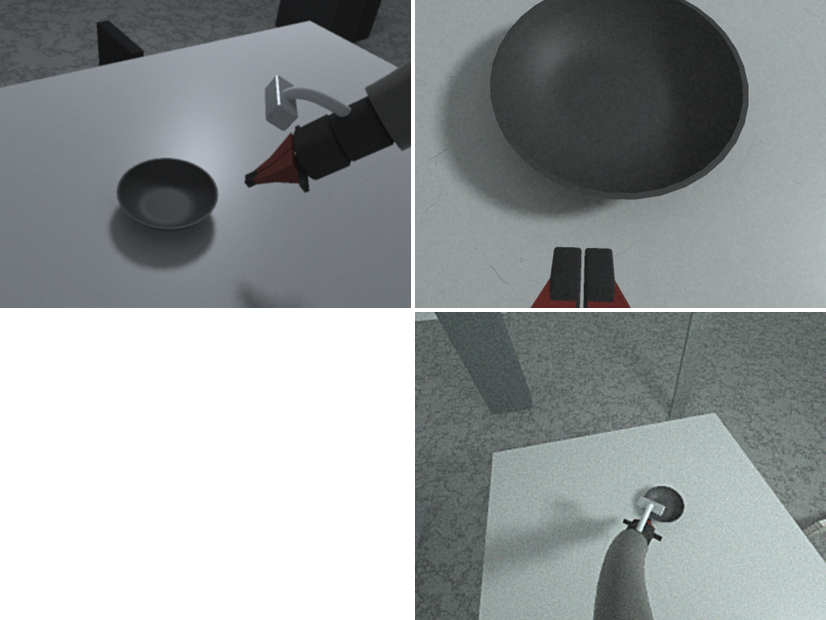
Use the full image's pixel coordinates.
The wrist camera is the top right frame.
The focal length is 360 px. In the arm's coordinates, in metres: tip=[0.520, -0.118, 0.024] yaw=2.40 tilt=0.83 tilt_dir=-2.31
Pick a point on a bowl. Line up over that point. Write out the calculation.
Bowl: at (619, 91)
Where the gripper would land if it went straight down: (582, 279)
Error right in the picture ≈ 0.019 m
Error up in the picture ≈ 0.107 m
Picture right, in the arm's axes = (cos(yaw), sin(yaw)) = (cos(2.40), sin(2.40)) = (-0.737, 0.675)
Picture up, in the arm's axes = (-sin(yaw), cos(yaw)) = (-0.675, -0.737)
Move = error right × picture right + error up × picture up = 0.019 × (-0.737, 0.675) + 0.107 × (-0.675, -0.737) = (-0.086, -0.066) m
Goal = tip + move = (0.520, -0.118) + (-0.086, -0.066) = (0.434, -0.184) m
Distance to move = √((-0.086)² + (-0.066)²) = 0.108 m
Already lined up (within 0.02 m)? 0.108 ≥ 0.02, so no
